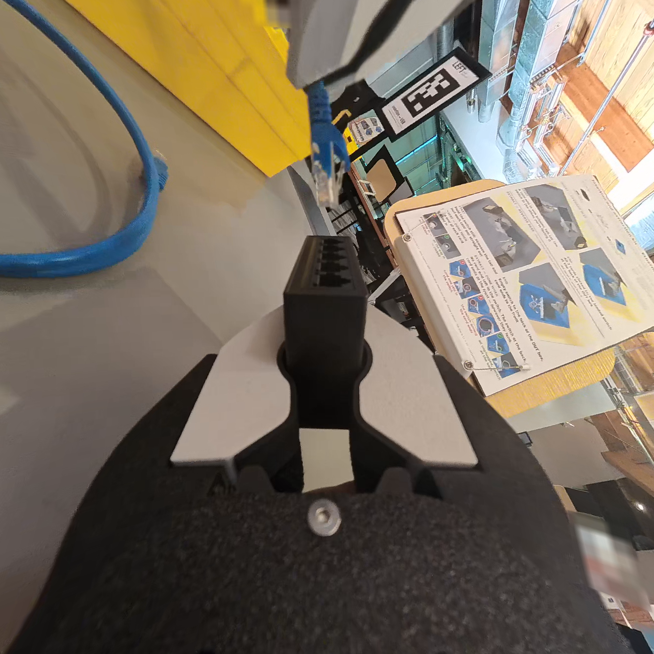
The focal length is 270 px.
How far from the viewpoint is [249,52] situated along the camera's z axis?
0.791ft

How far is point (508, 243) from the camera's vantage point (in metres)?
0.413

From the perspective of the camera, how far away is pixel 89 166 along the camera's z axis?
149mm

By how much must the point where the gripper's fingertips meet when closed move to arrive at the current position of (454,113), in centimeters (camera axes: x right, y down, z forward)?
(232.4, -386.6, 484.0)

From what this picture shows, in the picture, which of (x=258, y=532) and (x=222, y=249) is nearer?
(x=258, y=532)

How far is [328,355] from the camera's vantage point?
8.4cm

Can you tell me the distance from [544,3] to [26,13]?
4366 mm

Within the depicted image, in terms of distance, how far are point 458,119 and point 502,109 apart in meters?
0.684

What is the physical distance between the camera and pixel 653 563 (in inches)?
169.93

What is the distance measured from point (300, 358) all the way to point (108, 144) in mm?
193

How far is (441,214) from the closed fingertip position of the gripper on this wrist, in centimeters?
36.6

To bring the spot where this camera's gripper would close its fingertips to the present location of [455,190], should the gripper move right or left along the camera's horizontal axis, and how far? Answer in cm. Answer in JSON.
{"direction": "right", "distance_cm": 20.8}

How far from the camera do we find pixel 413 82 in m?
0.967

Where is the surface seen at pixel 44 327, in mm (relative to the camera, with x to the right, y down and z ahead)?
(-106, 0, 103)

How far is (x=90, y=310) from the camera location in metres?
0.119

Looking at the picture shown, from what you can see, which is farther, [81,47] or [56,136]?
[81,47]

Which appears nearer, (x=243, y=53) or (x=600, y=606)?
(x=600, y=606)

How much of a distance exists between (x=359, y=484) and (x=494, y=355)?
314 mm

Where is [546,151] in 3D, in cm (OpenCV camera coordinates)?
(317.1, -253.8, 395.8)

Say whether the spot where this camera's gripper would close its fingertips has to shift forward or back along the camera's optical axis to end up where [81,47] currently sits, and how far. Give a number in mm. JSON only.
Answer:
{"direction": "forward", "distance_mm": 39}

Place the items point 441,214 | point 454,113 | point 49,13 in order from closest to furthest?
point 49,13 → point 441,214 → point 454,113

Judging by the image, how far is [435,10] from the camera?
98mm

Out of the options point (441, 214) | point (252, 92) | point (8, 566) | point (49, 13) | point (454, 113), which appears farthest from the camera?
point (454, 113)

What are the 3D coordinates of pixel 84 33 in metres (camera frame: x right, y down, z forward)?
(-0.168, -0.203, 0.190)

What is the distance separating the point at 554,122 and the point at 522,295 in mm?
5430

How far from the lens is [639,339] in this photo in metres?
3.933
